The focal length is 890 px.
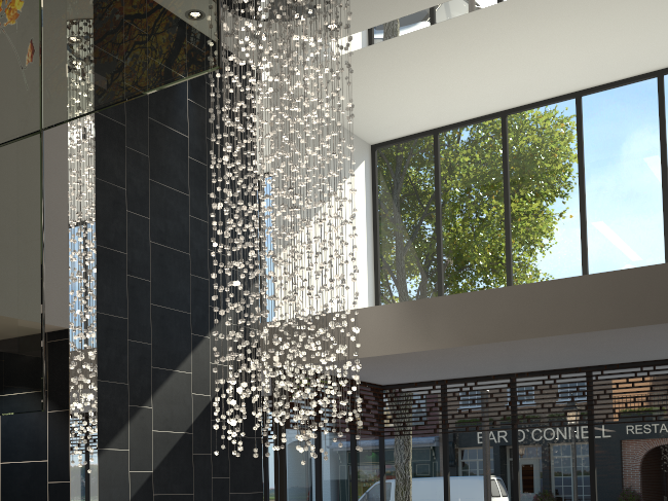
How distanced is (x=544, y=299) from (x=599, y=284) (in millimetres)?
484

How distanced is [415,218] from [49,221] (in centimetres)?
562

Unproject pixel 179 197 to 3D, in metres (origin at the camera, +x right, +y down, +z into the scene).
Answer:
(-1.43, -0.48, 8.41)

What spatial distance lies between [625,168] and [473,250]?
1879 millimetres

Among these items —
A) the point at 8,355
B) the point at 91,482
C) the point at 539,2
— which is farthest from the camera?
the point at 539,2

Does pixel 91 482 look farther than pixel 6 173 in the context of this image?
Yes

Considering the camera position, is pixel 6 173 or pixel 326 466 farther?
pixel 326 466

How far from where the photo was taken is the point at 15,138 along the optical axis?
1882 mm

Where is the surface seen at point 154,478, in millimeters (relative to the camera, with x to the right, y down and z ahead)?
(-1550, 1947, 7402)

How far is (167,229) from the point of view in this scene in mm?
8171

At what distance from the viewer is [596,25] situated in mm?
9445

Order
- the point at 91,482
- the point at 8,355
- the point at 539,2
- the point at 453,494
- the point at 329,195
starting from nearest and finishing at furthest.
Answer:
the point at 8,355, the point at 91,482, the point at 329,195, the point at 539,2, the point at 453,494

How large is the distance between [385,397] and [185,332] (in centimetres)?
376

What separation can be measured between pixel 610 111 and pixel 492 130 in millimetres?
1361

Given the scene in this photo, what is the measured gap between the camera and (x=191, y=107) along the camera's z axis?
28.9 ft

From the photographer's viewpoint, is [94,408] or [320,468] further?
[320,468]

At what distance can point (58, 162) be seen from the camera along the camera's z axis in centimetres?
716

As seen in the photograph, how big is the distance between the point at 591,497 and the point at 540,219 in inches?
128

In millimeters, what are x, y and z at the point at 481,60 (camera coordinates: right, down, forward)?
(1521, -1911, 10011)

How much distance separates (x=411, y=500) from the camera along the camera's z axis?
1070 centimetres

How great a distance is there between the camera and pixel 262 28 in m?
8.37

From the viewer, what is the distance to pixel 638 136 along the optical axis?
10384 millimetres

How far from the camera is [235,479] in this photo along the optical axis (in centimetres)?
840
